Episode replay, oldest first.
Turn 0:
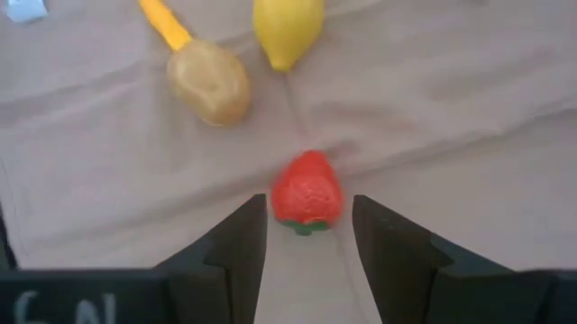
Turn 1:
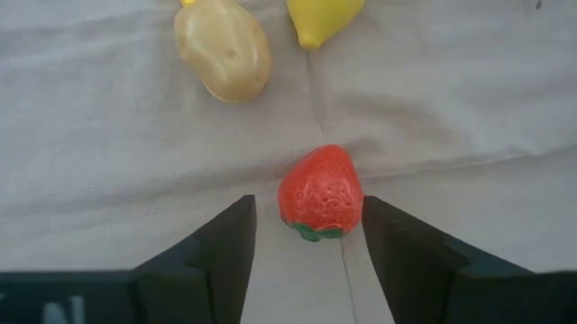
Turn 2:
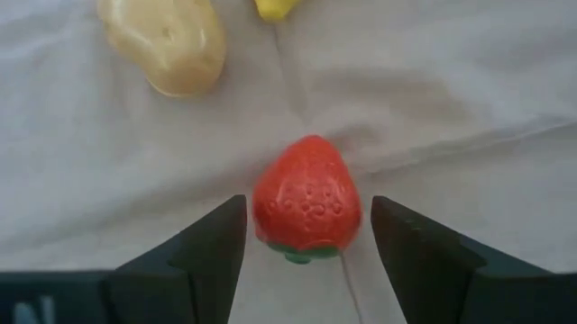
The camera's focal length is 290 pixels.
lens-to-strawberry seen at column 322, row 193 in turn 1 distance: 14 centimeters
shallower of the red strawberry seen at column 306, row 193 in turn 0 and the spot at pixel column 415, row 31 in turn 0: the red strawberry seen at column 306, row 193 in turn 0
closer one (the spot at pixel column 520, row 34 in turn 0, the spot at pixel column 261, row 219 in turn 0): the spot at pixel column 261, row 219 in turn 0
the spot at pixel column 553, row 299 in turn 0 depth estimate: 4 centimeters
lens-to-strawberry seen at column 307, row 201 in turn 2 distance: 11 centimeters
